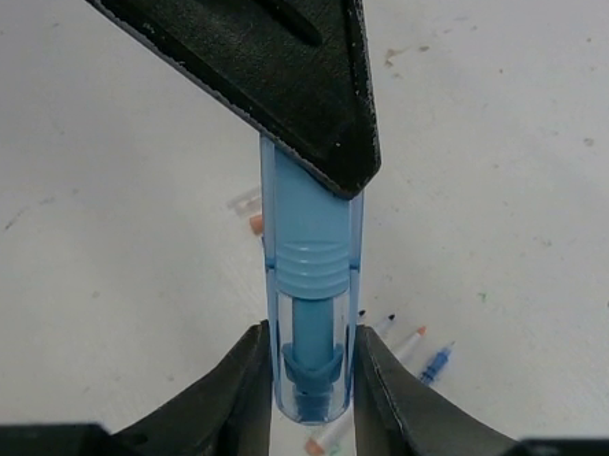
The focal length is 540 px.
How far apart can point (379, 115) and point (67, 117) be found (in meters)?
0.263

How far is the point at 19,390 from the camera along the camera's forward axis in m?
0.357

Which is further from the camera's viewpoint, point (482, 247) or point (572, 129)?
point (572, 129)

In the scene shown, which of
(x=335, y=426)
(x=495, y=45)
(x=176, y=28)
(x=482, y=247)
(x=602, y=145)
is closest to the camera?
(x=176, y=28)

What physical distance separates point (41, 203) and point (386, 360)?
38.6 centimetres

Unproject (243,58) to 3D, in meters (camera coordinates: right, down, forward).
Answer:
(-0.013, -0.036, 0.117)

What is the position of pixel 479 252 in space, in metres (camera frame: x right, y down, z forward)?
(0.128, 0.018, 0.393)

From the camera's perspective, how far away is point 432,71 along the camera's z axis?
1.558 ft

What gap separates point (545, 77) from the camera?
1.538ft

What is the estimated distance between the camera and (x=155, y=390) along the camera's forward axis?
0.354 metres

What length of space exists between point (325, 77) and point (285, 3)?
0.057ft

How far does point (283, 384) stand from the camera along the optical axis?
13.8 centimetres

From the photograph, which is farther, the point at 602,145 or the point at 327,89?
the point at 602,145

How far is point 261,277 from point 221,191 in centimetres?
8.0

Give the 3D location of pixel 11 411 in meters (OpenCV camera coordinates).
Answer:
(-0.193, 0.121, 0.351)

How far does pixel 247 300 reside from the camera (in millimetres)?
382

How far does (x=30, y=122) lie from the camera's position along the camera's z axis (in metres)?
0.462

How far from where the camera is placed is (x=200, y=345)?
1.205 ft

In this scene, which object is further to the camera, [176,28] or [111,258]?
[111,258]

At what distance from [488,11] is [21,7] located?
0.445m

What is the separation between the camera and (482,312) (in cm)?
37.1

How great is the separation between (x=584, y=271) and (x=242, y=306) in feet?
0.815

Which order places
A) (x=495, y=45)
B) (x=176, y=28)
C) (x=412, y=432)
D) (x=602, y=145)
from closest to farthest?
(x=412, y=432), (x=176, y=28), (x=602, y=145), (x=495, y=45)
